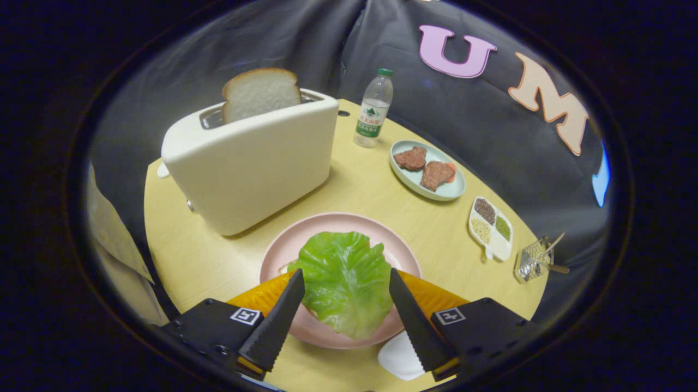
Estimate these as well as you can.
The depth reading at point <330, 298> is 13.5 centimetres.
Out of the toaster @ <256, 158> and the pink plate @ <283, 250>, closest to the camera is the toaster.
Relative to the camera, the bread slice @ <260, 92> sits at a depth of 13.6 centimetres.
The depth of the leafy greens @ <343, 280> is 14.4 centimetres.
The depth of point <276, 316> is 7.0 centimetres.
